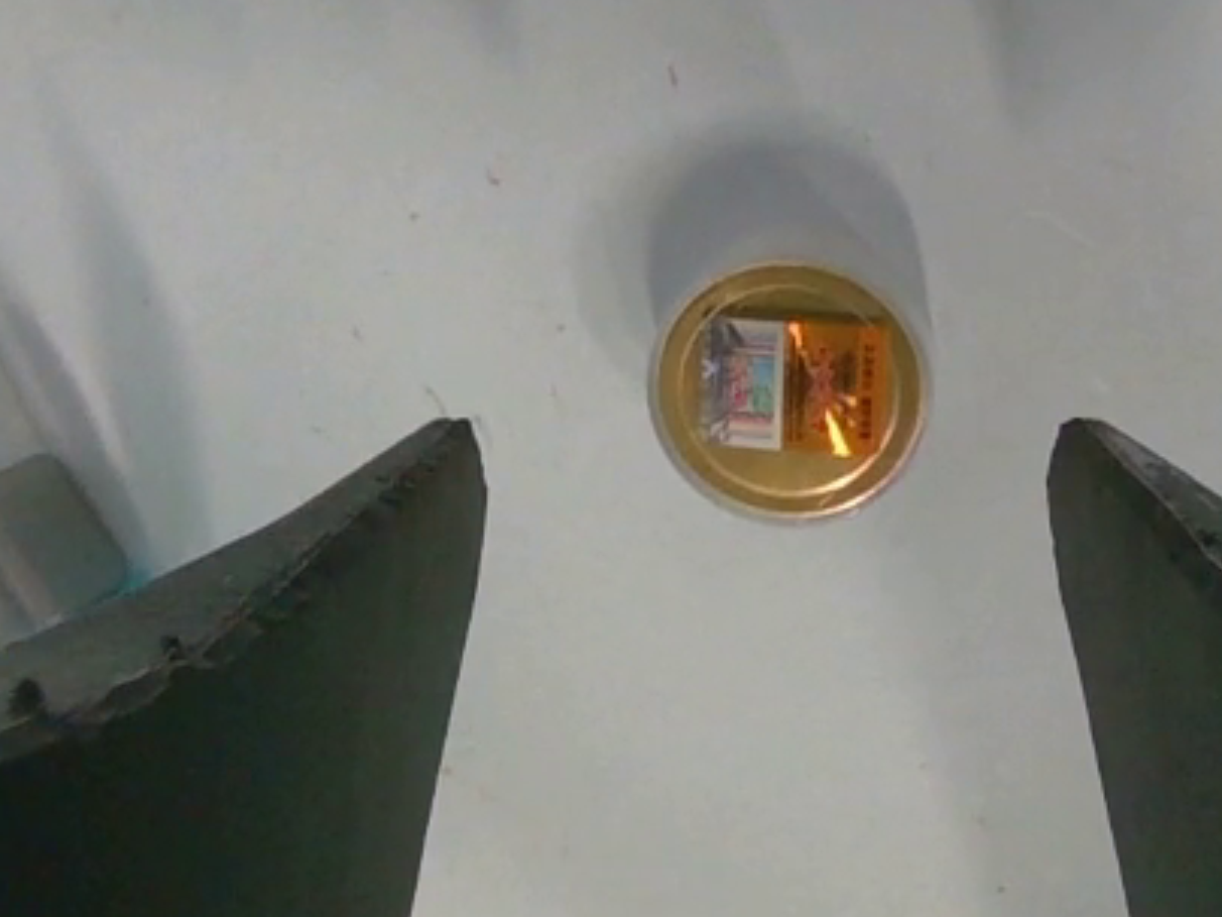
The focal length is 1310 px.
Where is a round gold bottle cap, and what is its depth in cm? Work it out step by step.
Position in the image: (790, 379)
Opposite edges: (654, 391), (924, 391)
Apparent size = 924 - 654 = 270 px
Actual size ≈ 3.7 cm
Depth = focal length · actual size / apparent size = 1310 · 3.7 / 270 = 18.0 cm
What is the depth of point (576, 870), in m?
0.219
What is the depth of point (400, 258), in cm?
19.5
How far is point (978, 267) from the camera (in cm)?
18.4
